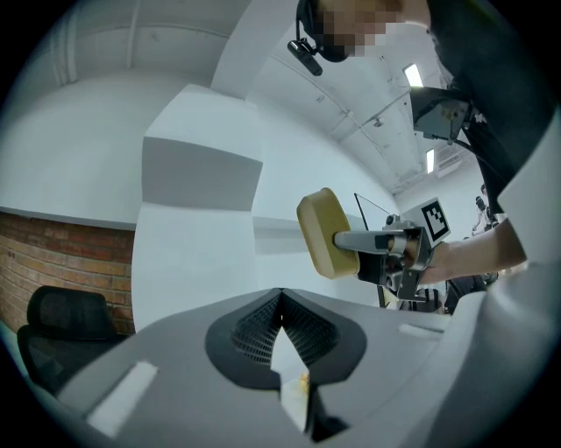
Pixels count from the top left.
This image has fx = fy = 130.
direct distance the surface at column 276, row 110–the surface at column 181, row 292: 1.61 meters
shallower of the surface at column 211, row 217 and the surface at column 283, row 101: the surface at column 211, row 217
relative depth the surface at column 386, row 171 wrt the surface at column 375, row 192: 0.54 meters
